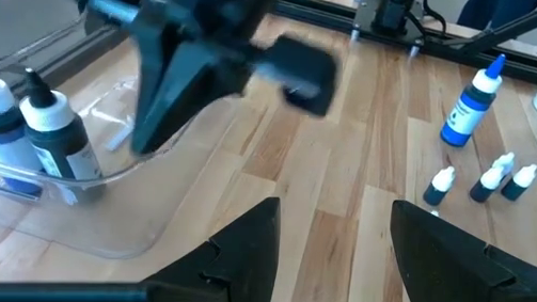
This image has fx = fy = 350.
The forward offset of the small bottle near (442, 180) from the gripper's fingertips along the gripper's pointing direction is 21.8 cm.
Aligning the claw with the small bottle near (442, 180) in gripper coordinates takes 12.0 cm to the right and 8.4 cm down.
